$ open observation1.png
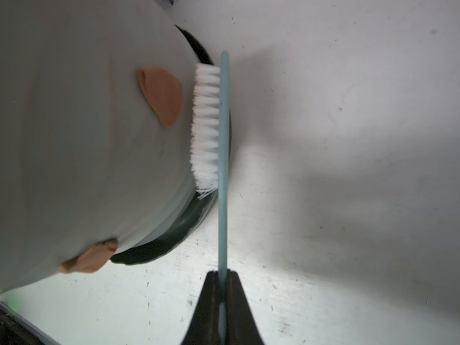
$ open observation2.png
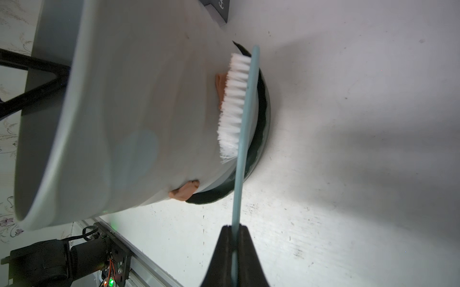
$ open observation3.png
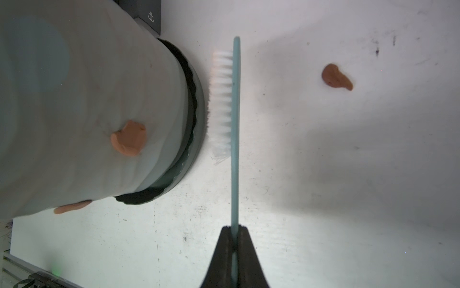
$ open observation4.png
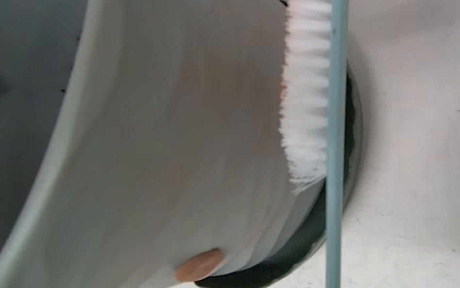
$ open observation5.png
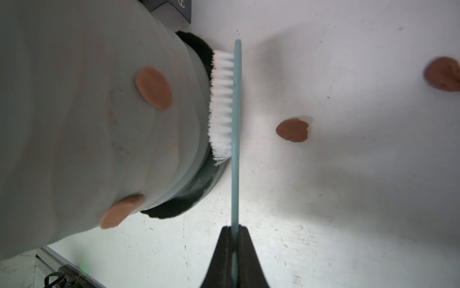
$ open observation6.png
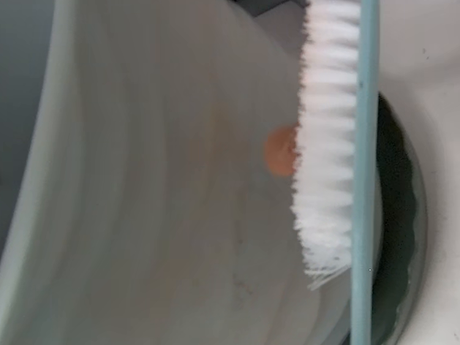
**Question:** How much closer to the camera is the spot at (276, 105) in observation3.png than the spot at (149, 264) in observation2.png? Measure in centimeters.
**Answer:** 12.3 cm

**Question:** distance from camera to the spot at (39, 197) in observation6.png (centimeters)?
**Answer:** 10.0 cm

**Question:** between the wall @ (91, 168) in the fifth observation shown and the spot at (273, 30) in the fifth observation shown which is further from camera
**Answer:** the spot at (273, 30) in the fifth observation shown

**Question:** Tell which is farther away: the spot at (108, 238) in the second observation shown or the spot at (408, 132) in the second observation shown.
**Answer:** the spot at (108, 238) in the second observation shown

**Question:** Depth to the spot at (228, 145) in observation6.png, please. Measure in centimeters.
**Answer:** 13.6 cm

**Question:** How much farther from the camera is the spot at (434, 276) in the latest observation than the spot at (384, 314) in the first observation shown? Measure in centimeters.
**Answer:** 6.1 cm

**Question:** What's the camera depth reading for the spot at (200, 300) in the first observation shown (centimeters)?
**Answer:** 7.5 cm

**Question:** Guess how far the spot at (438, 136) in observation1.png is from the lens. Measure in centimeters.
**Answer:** 12.3 cm

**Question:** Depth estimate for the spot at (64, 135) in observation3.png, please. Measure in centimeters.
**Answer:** 10.7 cm

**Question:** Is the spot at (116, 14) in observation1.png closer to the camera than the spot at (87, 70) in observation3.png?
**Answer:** yes

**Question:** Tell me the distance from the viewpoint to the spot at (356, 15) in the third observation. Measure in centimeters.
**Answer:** 15.3 cm

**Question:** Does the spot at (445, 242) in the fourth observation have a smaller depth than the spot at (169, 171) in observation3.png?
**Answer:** yes

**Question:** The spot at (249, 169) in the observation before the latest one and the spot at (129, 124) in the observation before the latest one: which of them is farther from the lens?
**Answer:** the spot at (249, 169) in the observation before the latest one

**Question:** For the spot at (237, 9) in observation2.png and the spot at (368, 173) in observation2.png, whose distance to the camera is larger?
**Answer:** the spot at (237, 9) in observation2.png

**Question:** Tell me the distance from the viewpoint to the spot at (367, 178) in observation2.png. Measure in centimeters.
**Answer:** 14.0 cm

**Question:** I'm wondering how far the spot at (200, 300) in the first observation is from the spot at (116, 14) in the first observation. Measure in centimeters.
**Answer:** 11.0 cm

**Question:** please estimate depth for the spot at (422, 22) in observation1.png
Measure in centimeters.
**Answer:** 13.1 cm

